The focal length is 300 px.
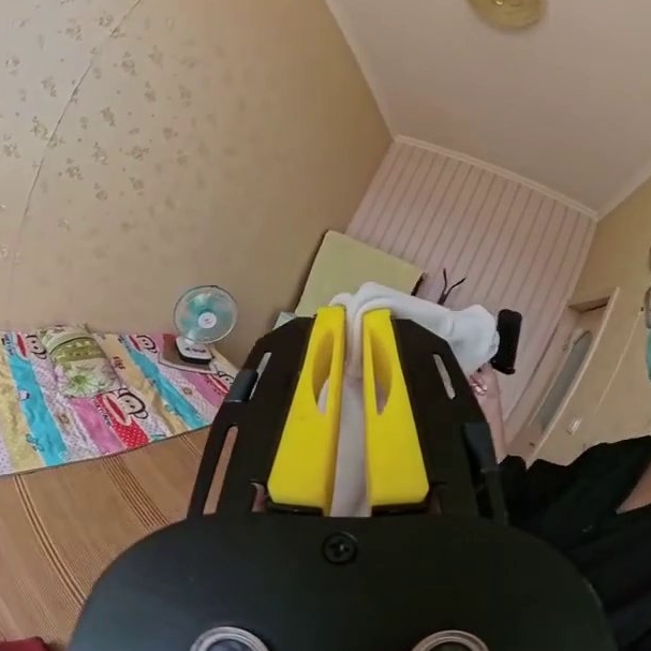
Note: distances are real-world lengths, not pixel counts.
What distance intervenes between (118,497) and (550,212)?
4.006 m

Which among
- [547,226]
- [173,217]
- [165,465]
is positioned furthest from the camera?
[547,226]

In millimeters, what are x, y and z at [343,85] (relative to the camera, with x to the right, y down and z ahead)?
(108, -2035, 2070)

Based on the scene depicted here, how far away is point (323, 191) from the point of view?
271.9 cm

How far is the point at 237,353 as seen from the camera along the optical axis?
2.801m

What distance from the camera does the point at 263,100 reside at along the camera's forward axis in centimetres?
162.7

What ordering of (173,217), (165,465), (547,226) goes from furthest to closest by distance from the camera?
(547,226)
(173,217)
(165,465)

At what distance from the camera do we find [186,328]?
72.03 inches

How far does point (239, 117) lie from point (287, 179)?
2.360 ft

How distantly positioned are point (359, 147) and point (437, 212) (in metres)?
1.101

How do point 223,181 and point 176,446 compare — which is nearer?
point 176,446

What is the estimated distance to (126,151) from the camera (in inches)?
46.44

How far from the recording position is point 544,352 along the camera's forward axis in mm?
2577

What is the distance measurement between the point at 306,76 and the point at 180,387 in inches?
88.37

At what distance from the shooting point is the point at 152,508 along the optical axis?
85.8cm

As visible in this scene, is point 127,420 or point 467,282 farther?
point 467,282

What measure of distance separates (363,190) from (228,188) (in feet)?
6.281

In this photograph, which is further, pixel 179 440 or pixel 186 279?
pixel 186 279

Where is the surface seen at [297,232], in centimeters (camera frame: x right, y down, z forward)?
(-26.8, -86.3, 272.0)

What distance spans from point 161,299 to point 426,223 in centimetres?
268.8

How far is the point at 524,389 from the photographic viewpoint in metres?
2.627

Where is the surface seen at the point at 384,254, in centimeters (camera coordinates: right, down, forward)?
(58.0, -70.2, 289.2)

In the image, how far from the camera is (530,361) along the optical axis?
8.646 ft
